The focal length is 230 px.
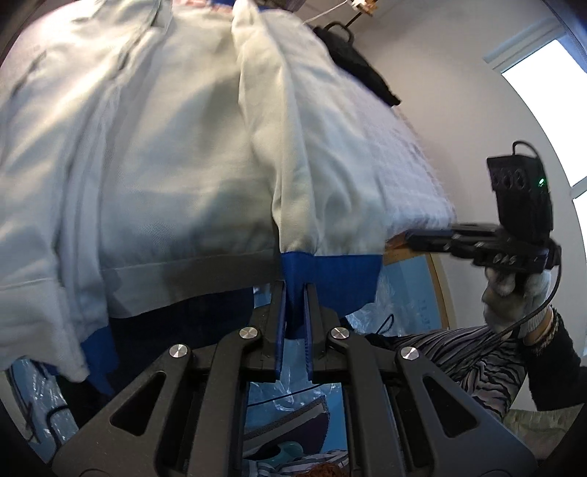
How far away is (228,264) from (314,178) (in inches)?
3.27

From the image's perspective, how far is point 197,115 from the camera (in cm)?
15.4

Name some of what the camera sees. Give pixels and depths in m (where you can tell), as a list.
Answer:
- blue hem band (330, 279)
- garment (183, 154): 0.139 m

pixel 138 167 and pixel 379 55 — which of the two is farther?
pixel 379 55

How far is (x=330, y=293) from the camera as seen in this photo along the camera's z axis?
147mm

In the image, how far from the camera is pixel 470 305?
89.3cm

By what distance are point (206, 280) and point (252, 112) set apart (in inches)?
5.19

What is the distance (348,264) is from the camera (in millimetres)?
157

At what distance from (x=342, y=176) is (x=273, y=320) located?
120mm

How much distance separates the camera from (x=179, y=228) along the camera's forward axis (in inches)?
4.82

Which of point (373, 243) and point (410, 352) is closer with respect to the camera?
point (410, 352)

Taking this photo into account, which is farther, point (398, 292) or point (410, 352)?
point (398, 292)

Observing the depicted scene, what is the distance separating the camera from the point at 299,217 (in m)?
0.131

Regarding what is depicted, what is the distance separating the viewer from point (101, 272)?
0.095 metres

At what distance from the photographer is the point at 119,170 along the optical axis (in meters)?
0.106

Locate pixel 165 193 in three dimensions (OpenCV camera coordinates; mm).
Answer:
(-78, -24, 121)

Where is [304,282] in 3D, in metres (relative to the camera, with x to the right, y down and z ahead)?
(0.006, 0.027, 0.120)

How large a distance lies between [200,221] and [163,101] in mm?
113
